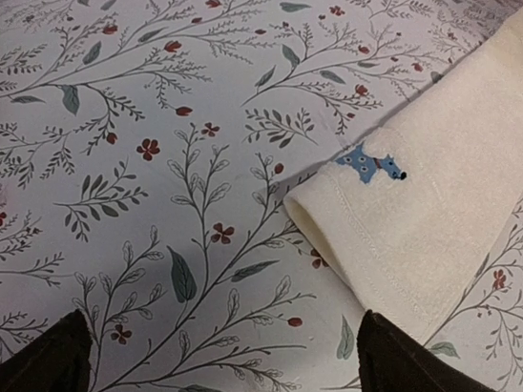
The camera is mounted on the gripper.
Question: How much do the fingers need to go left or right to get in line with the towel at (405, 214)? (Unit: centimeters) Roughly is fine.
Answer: 12 centimeters right

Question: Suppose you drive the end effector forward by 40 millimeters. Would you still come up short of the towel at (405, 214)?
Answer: yes

